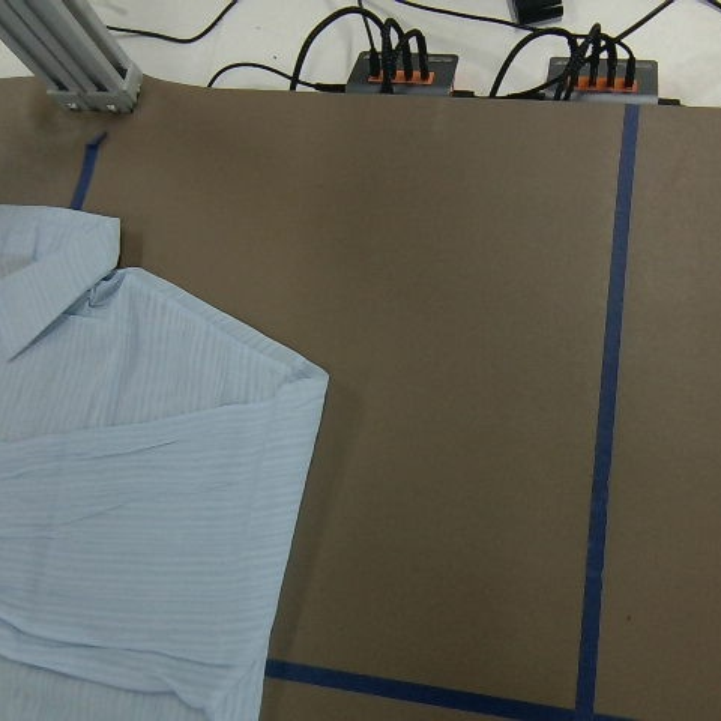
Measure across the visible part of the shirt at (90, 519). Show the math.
Physical size ≈ 26.5 cm
Endpoints: (59, 672), (143, 270)
Size in the image = √((143 − 59)² + (672 − 270)²) = 411 px
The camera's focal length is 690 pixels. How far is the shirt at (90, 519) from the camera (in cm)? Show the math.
Distance = focal length × physical size / size in the image = 690 × 26.5 / 411 = 44.5 cm
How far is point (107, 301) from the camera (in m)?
0.495
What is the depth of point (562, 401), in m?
0.436
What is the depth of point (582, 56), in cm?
54.1
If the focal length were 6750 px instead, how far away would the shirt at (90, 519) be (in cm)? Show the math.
Distance = focal length × physical size / size in the image = 6750 × 26.5 / 411 = 435.2 cm
